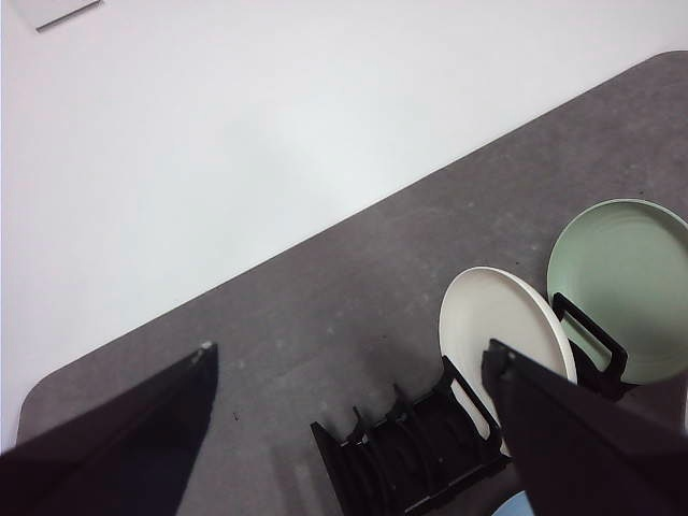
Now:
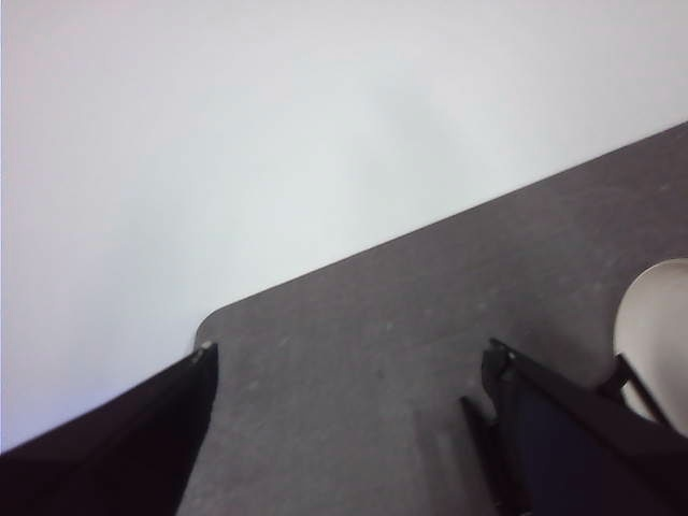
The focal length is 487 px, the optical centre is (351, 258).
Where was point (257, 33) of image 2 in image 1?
[59, 75]
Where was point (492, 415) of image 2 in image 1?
[346, 434]
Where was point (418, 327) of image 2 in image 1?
[270, 360]
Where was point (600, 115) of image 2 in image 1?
[413, 145]
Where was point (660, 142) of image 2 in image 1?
[465, 165]
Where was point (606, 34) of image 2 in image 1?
[407, 74]
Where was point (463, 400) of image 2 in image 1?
[314, 426]
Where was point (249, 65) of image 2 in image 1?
[54, 107]
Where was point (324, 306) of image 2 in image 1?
[170, 354]
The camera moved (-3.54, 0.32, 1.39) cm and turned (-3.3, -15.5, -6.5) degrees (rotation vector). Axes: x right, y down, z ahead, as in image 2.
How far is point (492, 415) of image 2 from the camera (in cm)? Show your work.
In image 1: (346, 434)
Lens distortion: small
Without the rotation = (346, 434) rotated by (3.3, 15.5, 6.5) degrees = (460, 413)
Disparity in x = 460 - 492 = -32 px
Pixels from centre = 460 - 351 = 109 px
Depth = (focal length * move right - pixels from centre * move ahead) / disparity = (487 * (-3.54) - 109 * 1.39) / (-32) = (-1723.98 - 151.51) / (-32) = -1875.49 / (-32) = 58.6 cm
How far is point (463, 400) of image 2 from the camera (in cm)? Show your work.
In image 1: (314, 426)
Lens distortion: small
Without the rotation = (314, 426) rotated by (3.3, 15.5, 6.5) degrees = (429, 399)
Disparity in x = 429 - 463 = -34 px
Pixels from centre = 429 - 351 = 78 px
Depth = (focal length * move right - pixels from centre * move ahead) / disparity = (487 * (-3.54) - 78 * 1.39) / (-34) = (-1723.98 - 108.42) / (-34) = -1832.4 / (-34) = 53.9 cm
